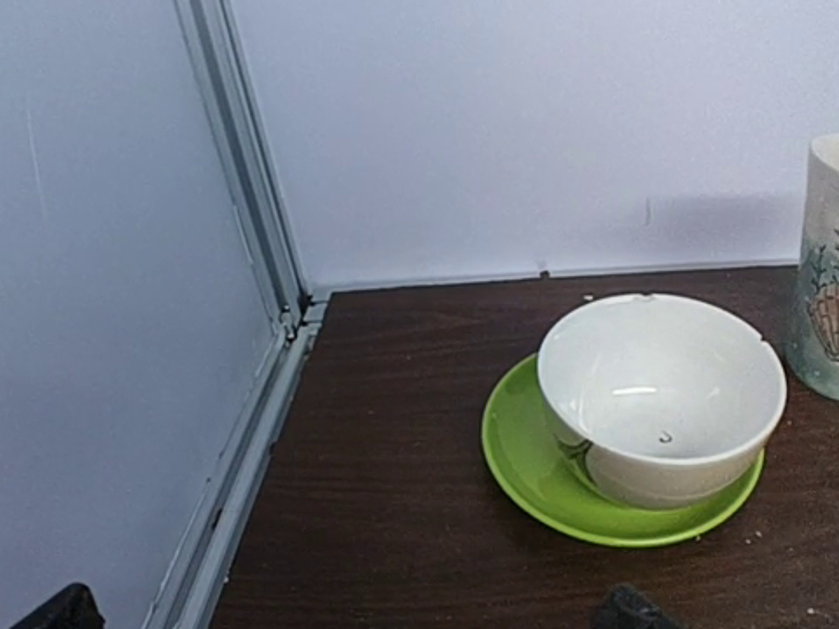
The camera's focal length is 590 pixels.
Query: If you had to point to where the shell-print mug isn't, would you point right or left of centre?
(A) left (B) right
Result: A
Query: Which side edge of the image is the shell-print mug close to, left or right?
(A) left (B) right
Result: B
